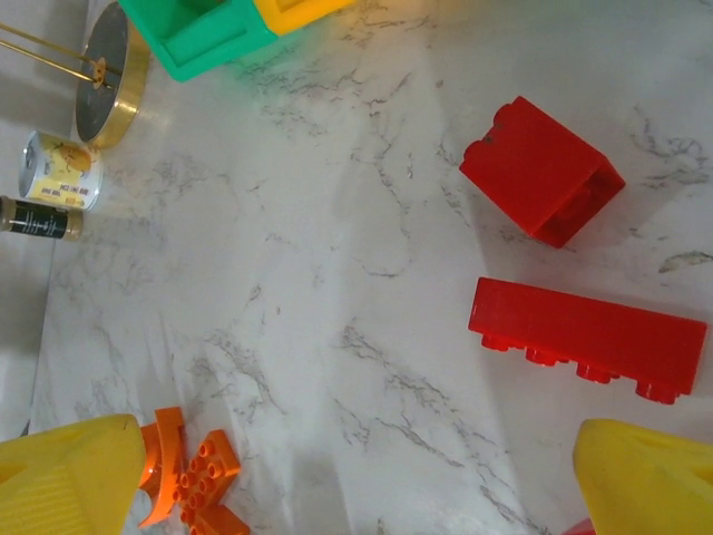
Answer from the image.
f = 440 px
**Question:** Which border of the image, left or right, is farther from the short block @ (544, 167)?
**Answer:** Left

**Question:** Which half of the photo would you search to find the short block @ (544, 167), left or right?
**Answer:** Right

